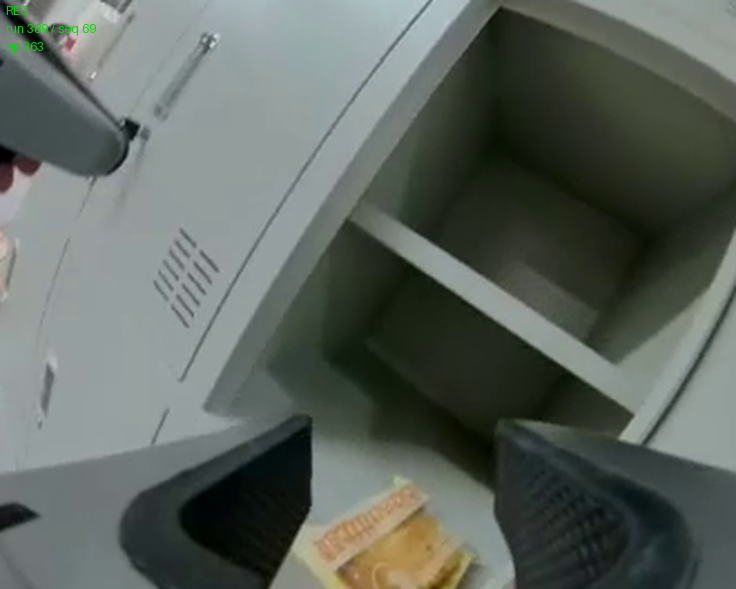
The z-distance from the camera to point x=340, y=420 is 0.38 m.
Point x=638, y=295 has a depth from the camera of 0.38 m.
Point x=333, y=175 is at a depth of 0.22 m.
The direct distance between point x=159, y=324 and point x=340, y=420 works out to 0.21 m.
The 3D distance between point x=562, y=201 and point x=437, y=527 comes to 0.52 m.
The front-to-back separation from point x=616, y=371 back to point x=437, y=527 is 0.05 m.
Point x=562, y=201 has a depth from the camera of 0.51 m.
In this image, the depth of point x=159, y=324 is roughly 0.28 m.
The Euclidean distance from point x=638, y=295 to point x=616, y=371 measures 0.27 m.
